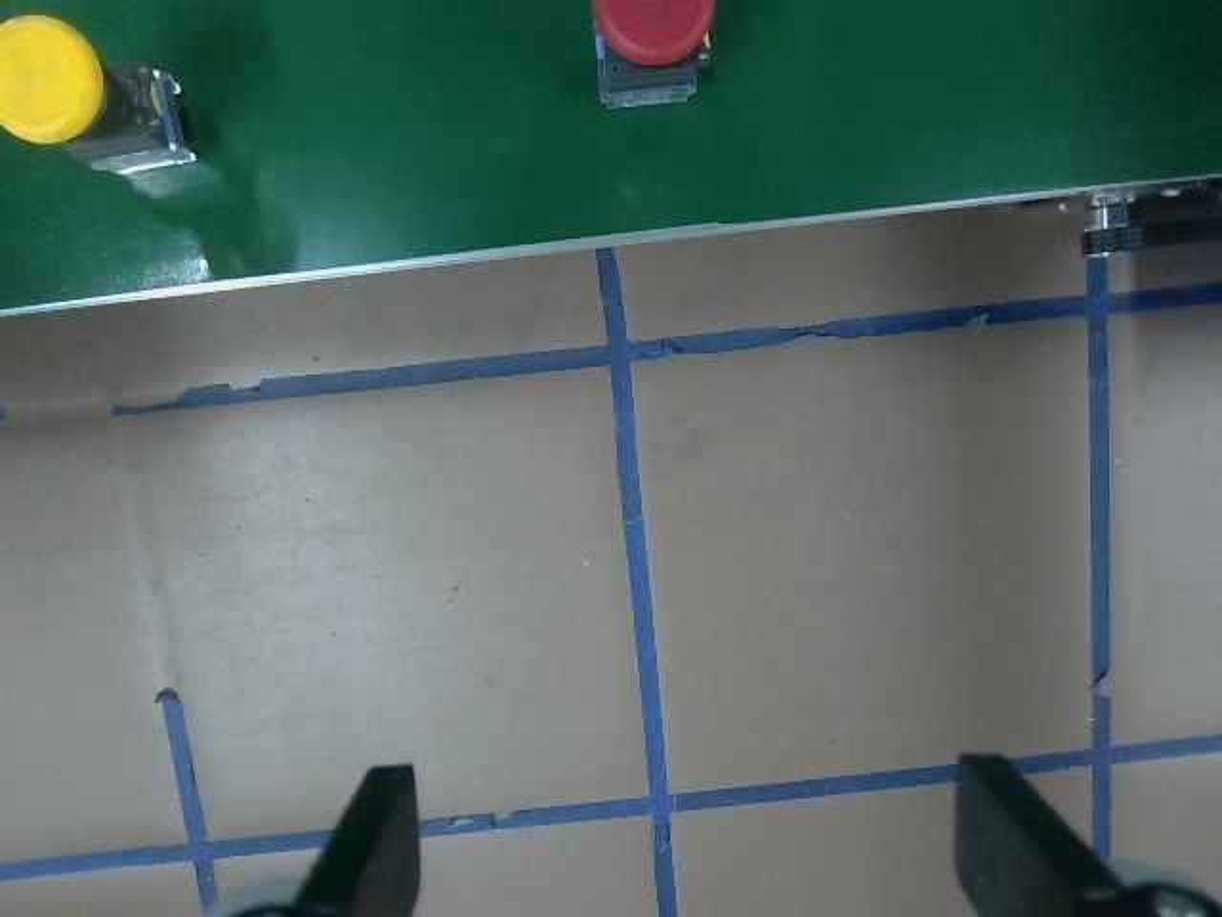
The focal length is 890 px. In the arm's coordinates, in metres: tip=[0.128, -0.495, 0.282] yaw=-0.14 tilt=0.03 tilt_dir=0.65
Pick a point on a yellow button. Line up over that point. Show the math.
Yellow button: at (48, 83)
Spot straight below the gripper: (629, 520)
Offset right in the image ≈ -0.191 m
Offset up in the image ≈ 0.173 m
Image right, in the arm's axes = (cos(yaw), sin(yaw)) = (cos(-0.14), sin(-0.14)) = (0.990, -0.140)
Image up, in the arm's axes = (-sin(yaw), cos(yaw)) = (0.140, 0.990)
Move = offset right * image right + offset up * image up = -0.191 * (0.990, -0.140) + 0.173 * (0.140, 0.990) = (-0.165, 0.198) m
Target = tip + move = (0.128, -0.495) + (-0.165, 0.198) = (-0.037, -0.297) m
Distance to move = sqrt((-0.165)^2 + 0.198^2) = 0.258 m
Lined up already (within 0.02 m)? 0.258 >= 0.02, so no
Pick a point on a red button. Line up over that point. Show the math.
Red button: at (653, 29)
Spot straight below the gripper: (629, 520)
Offset right in the image ≈ 0.009 m
Offset up in the image ≈ 0.192 m
Image right, in the arm's axes = (cos(yaw), sin(yaw)) = (cos(-0.14), sin(-0.14)) = (0.990, -0.140)
Image up, in the arm's axes = (-sin(yaw), cos(yaw)) = (0.140, 0.990)
Move = offset right * image right + offset up * image up = 0.009 * (0.990, -0.140) + 0.192 * (0.140, 0.990) = (0.036, 0.189) m
Target = tip + move = (0.128, -0.495) + (0.036, 0.189) = (0.164, -0.306) m
Distance to move = sqrt(0.036^2 + 0.189^2) = 0.192 m
Lined up already (within 0.02 m)? 0.192 >= 0.02, so no
